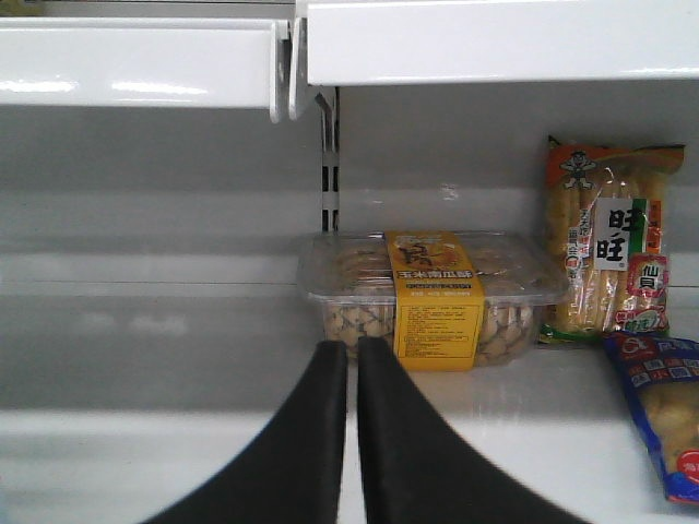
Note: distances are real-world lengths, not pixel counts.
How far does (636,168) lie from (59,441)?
566 mm

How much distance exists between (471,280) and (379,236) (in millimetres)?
131

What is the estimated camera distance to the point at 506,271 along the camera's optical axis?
0.50 meters

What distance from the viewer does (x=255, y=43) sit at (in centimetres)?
20.1

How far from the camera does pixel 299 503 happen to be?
0.06 m

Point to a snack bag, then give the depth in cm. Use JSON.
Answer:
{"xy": [613, 245], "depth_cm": 52.9}

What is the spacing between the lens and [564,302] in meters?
0.53

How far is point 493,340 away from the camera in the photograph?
18.89 inches

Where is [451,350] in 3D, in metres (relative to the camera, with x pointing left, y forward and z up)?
(-0.091, 0.478, -0.092)

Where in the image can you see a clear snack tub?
(436, 295)

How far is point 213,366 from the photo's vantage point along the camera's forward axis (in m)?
0.51

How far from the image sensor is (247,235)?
0.60 m

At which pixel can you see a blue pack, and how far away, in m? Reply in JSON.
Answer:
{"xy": [660, 426], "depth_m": 0.399}

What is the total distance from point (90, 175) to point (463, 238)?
40.1cm

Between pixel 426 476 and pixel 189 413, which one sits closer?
pixel 426 476

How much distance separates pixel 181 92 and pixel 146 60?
1.7cm

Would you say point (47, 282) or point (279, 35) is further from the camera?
point (47, 282)

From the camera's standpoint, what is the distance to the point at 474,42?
0.19 metres

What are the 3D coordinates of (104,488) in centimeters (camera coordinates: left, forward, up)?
(17.1, 38.0, -16.9)

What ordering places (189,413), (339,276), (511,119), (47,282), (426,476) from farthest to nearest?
(47,282) → (511,119) → (339,276) → (189,413) → (426,476)
